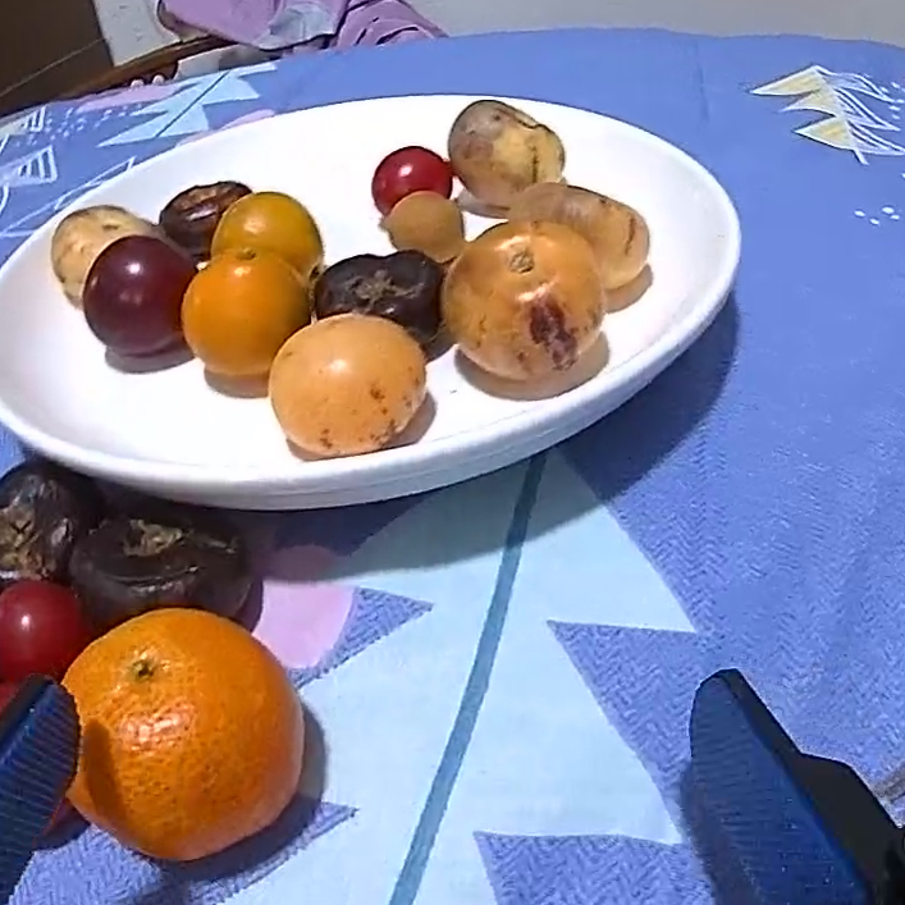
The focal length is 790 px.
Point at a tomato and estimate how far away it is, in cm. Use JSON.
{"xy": [407, 169], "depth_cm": 28.1}
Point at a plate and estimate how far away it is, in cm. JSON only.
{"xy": [151, 429], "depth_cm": 22.6}
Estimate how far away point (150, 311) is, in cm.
23.2
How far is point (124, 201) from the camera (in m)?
0.312
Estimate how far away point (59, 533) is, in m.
0.182
